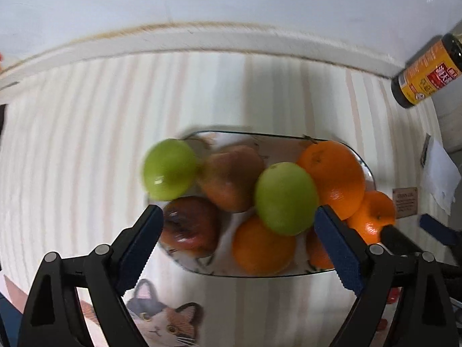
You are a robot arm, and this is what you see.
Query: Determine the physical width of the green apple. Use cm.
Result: 5.3 centimetres
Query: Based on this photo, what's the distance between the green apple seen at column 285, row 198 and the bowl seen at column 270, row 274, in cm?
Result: 9.5 centimetres
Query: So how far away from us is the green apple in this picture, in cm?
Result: 14.6 centimetres
